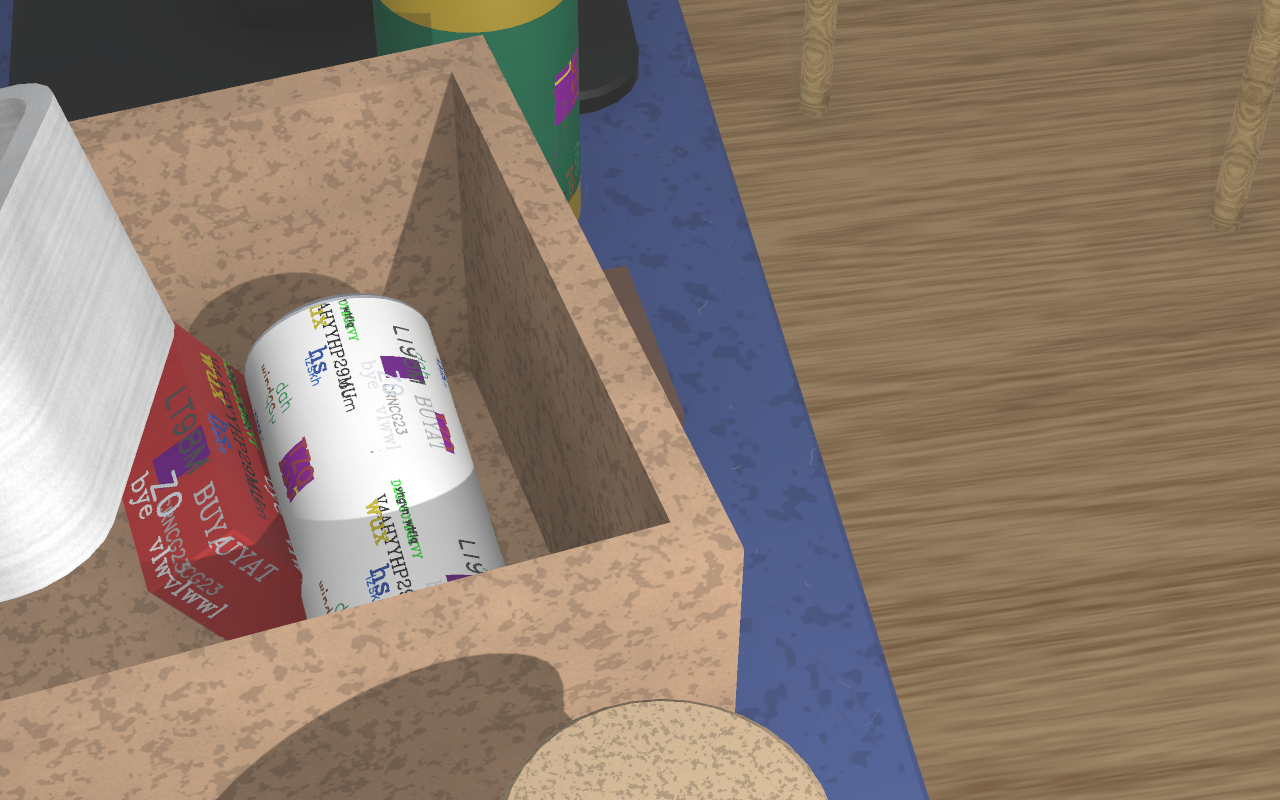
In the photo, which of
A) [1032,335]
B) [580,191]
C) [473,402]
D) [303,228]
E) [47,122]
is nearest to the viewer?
[47,122]

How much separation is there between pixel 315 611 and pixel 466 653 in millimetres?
90

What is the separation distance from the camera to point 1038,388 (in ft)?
6.250

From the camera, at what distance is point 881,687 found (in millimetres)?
654

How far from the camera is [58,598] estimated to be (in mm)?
670

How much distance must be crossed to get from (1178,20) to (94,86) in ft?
5.276

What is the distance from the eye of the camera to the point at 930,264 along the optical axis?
2.007 m

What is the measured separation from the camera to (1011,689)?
1695 millimetres

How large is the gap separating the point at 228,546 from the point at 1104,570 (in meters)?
1.268

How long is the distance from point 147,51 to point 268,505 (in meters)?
0.273

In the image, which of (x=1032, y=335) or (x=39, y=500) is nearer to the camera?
(x=39, y=500)

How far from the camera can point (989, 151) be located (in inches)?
83.09

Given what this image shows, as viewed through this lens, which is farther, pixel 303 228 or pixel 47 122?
pixel 303 228

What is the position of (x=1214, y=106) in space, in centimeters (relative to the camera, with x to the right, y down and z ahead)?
(52.3, -26.7, 215.7)

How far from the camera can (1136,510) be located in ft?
5.953

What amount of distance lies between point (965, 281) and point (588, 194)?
123.0cm

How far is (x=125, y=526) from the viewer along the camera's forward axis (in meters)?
0.689

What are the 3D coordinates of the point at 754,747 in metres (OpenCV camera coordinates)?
(0.022, 0.067, 0.457)

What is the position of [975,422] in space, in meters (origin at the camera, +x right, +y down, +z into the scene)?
(0.266, 0.018, 1.878)

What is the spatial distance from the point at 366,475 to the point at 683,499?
103mm

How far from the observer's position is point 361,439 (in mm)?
611

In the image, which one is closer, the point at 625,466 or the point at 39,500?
the point at 39,500

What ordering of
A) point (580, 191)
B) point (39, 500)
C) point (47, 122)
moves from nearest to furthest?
1. point (39, 500)
2. point (47, 122)
3. point (580, 191)
